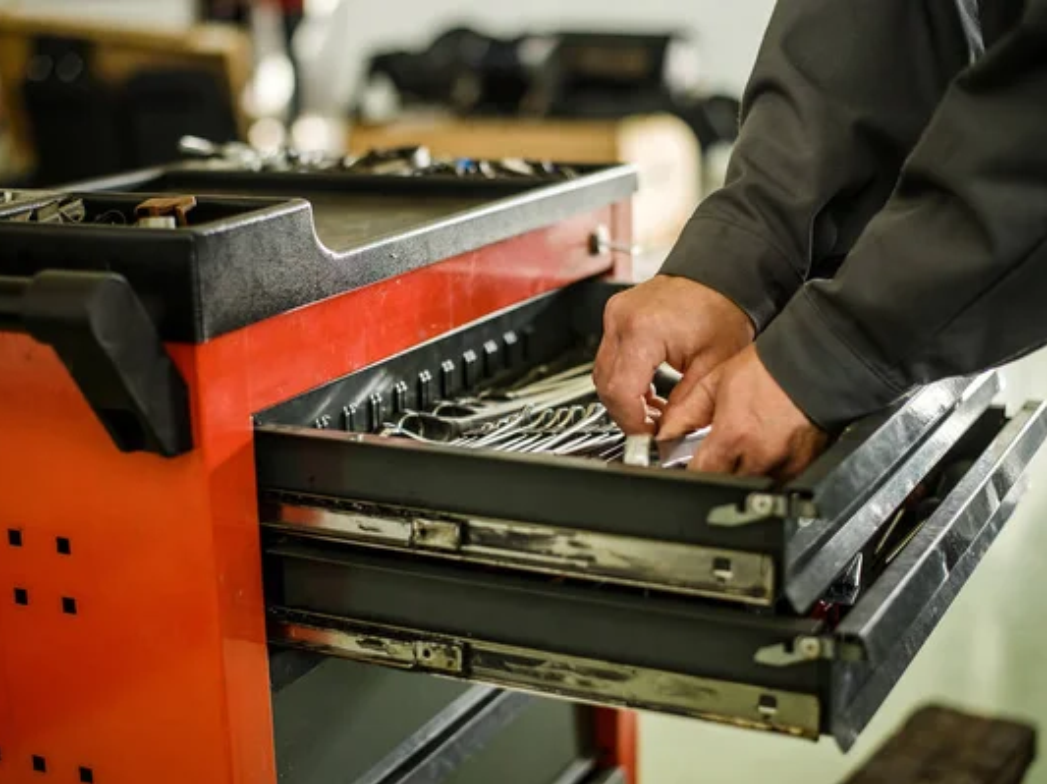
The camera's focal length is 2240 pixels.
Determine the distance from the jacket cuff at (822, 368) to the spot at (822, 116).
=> It comes to 339 mm.
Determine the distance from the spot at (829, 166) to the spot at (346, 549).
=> It comes to 514 mm.
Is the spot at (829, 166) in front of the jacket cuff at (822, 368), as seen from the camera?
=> no
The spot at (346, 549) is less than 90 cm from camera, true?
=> no
